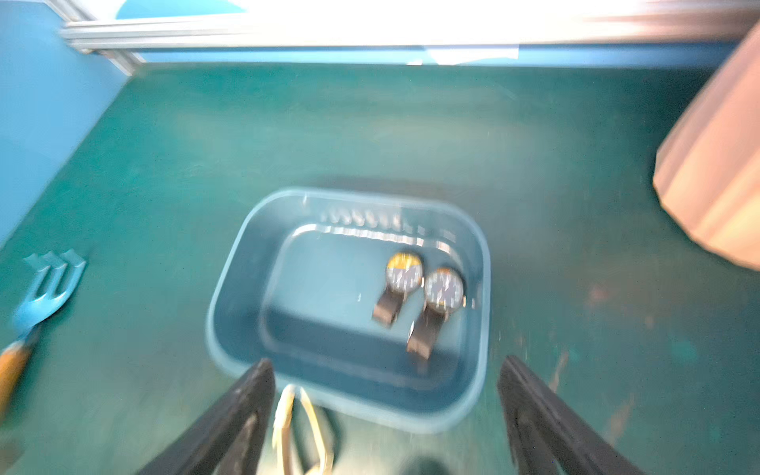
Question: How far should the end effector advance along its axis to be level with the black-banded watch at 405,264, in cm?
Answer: Estimated 17.8 cm.

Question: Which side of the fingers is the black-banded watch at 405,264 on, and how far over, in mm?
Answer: Something like 27 mm right.

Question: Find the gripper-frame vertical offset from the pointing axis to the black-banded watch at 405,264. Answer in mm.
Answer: It's 72 mm down.

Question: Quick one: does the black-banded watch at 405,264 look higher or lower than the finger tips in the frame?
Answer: In the frame, the black-banded watch at 405,264 appears higher than the finger tips.

